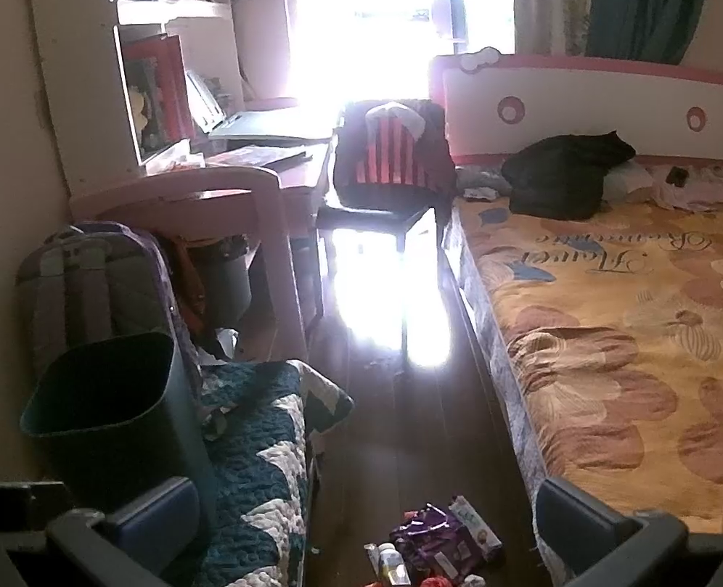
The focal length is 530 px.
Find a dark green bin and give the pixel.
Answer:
(120,421)

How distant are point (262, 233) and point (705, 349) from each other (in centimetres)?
101.6

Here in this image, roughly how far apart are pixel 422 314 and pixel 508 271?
649 millimetres

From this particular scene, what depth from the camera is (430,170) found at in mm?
1993

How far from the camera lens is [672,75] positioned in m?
1.948

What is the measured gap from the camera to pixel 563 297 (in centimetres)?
129.9

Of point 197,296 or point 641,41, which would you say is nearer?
point 197,296

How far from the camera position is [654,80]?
1960mm

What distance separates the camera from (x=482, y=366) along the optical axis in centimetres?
173.9

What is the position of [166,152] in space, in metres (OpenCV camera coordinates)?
(-0.466, -0.348, 1.236)

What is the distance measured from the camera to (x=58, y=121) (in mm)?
1056

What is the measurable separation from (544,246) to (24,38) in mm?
1481

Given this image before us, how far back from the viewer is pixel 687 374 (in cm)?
98.2

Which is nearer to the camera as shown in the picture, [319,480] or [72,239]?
[72,239]

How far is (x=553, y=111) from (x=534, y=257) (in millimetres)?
884

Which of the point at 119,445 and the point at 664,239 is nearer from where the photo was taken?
the point at 119,445

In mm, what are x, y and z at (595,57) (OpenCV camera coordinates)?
(954, -1001, 1971)

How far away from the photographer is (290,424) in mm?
1019
